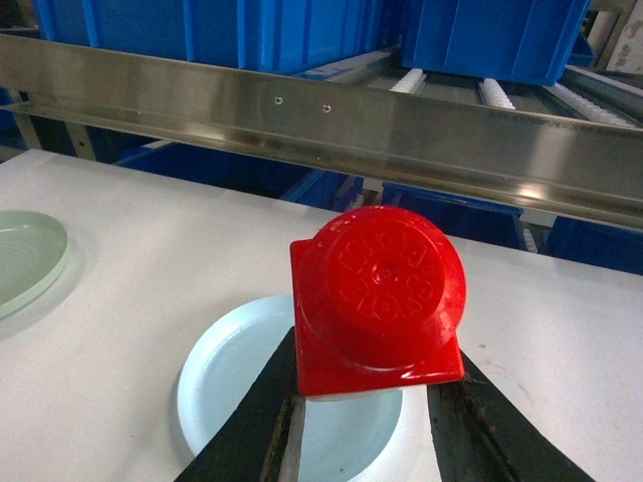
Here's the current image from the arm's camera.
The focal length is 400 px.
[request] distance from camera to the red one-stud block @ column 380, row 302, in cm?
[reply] Around 6.6 centimetres.
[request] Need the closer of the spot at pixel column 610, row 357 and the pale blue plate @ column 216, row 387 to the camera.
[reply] The pale blue plate @ column 216, row 387.
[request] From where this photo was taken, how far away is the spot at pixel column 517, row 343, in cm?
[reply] Around 39.8 centimetres.
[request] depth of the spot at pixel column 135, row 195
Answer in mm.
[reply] Around 559 millimetres.
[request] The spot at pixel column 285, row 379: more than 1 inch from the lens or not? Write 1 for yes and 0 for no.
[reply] 1
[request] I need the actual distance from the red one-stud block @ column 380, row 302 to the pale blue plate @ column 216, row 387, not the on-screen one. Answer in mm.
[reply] Around 307 millimetres.
